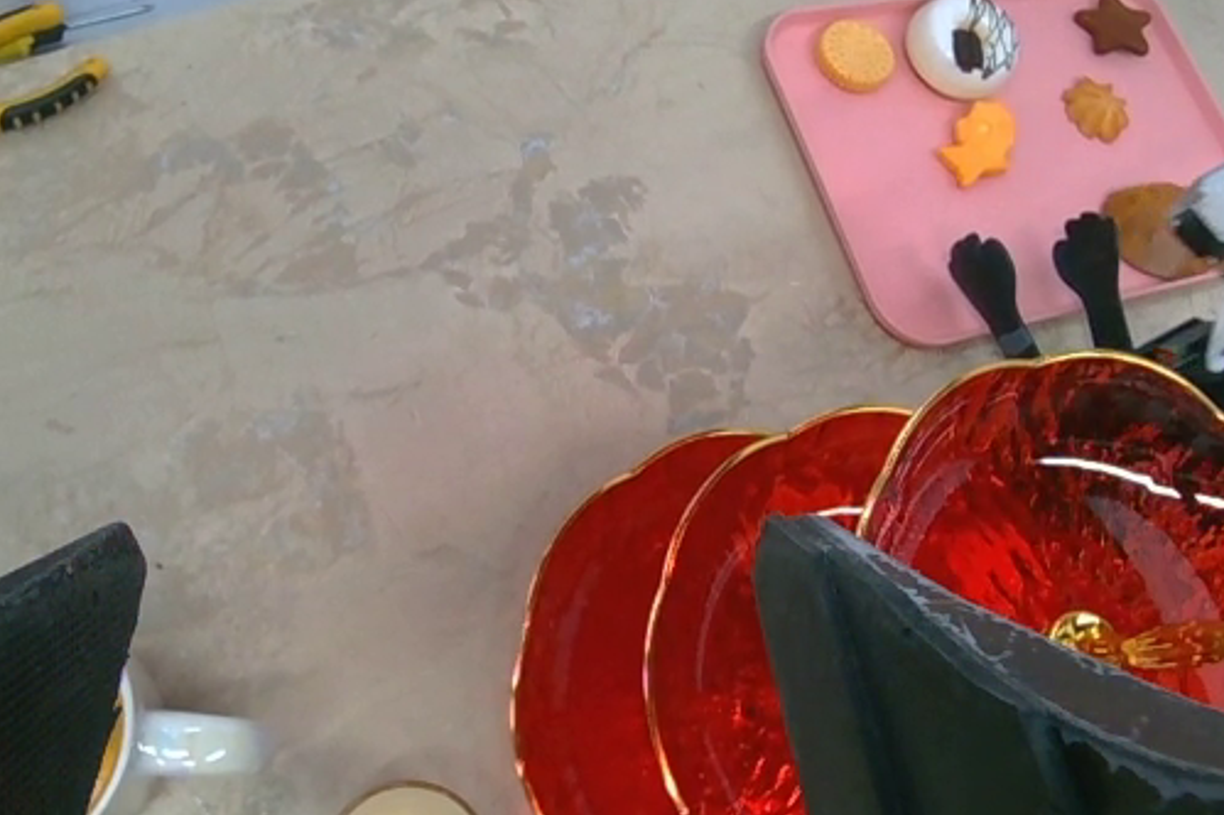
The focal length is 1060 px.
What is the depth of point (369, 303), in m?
0.516
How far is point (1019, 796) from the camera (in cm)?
8.0
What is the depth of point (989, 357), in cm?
58.3
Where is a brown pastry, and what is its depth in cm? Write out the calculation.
Pixel: (1136, 207)
Edges: (1138, 187), (1170, 278)
Apparent span = sqrt((1170 - 1138)^2 + (278 - 187)^2) = 96 px
Actual span ≈ 5.7 cm
Distance = focal length * actual span / apparent span = 1060 * 5.7 / 96 = 62.9 cm
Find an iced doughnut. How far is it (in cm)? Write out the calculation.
Pixel: (962, 35)
Edges: (906, 45), (1016, 45)
Apparent span = 1016 - 906 = 110 px
Actual span ≈ 6.6 cm
Distance = focal length * actual span / apparent span = 1060 * 6.6 / 110 = 63.6 cm
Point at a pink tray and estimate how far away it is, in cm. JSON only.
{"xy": [869, 133], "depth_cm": 61.8}
